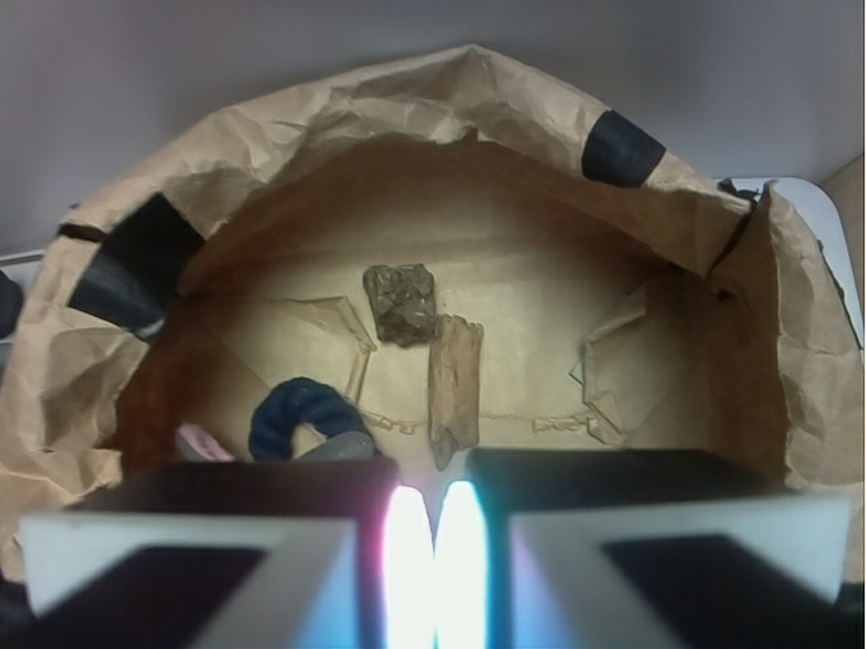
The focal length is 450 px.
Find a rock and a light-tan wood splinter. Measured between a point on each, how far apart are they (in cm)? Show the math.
Rock: at (402, 300), depth ≈ 20.7 cm
Light-tan wood splinter: at (453, 381), depth ≈ 20.3 cm
Offset in the image plane ≈ 4.4 cm
Depth offset = 20.7 - 20.3 = 0.4 cm
Total distance = √(offset in the image plane² + depth offset²) = √(4.4² + 0.4²) = 4.4 cm
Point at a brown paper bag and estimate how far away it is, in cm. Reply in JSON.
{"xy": [338, 122], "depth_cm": 12.9}
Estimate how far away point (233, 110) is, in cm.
12.7
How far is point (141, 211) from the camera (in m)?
0.119
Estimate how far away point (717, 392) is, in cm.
18.7
